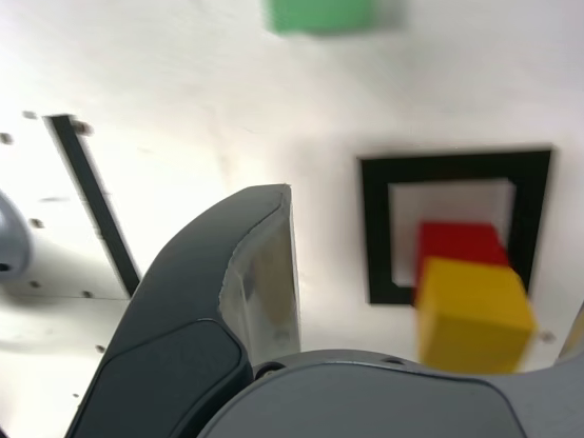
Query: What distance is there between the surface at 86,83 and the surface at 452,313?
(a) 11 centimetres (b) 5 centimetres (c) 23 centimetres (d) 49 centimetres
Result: (c) 23 centimetres
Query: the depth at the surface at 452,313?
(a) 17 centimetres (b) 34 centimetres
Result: (a) 17 centimetres
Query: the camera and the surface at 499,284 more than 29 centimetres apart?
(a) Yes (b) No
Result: (b) No
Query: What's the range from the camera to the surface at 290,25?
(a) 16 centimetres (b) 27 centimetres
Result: (a) 16 centimetres
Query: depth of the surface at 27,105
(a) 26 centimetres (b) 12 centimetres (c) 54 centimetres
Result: (a) 26 centimetres
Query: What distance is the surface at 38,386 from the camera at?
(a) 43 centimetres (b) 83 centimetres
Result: (a) 43 centimetres
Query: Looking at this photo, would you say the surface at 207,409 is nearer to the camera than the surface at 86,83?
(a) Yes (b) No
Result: (a) Yes
